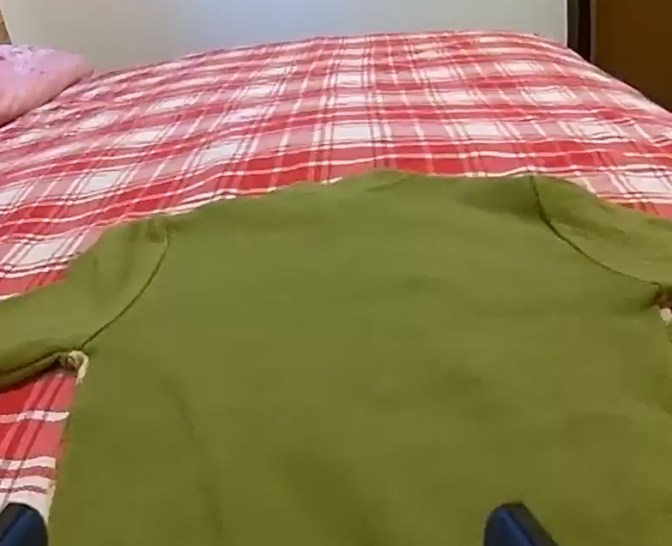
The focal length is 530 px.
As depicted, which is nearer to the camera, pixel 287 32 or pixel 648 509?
pixel 648 509

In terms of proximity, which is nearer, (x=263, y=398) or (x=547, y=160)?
(x=263, y=398)

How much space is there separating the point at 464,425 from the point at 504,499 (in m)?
0.05

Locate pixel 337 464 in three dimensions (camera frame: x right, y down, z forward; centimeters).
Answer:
(0.2, 9.5, 25.0)

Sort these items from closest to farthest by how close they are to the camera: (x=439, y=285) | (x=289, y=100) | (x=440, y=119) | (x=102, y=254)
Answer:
(x=439, y=285) < (x=102, y=254) < (x=440, y=119) < (x=289, y=100)

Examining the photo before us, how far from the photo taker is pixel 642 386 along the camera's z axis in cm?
27.8

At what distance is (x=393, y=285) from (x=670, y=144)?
52.8 cm

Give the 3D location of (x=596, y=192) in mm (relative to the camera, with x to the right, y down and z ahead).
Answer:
(270, -91, 495)

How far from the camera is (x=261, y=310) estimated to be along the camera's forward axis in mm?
363

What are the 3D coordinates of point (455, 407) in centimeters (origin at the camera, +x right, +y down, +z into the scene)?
(6.7, 7.2, 27.8)

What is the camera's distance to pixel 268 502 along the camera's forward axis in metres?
0.23

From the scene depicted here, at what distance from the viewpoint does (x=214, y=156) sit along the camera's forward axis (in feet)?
2.13

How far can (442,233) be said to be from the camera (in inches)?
17.04

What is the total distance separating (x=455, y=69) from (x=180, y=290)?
2.569 feet

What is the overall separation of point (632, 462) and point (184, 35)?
2.42 m

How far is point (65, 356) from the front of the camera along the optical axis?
0.33 meters

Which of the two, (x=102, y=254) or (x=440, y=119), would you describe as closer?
(x=102, y=254)

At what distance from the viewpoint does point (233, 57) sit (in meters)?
1.32

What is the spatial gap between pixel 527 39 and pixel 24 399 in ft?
4.47

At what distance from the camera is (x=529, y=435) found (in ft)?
0.84

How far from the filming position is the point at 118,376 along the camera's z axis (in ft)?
1.01

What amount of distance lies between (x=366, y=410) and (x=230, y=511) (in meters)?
0.09

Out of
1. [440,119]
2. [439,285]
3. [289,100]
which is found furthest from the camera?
[289,100]
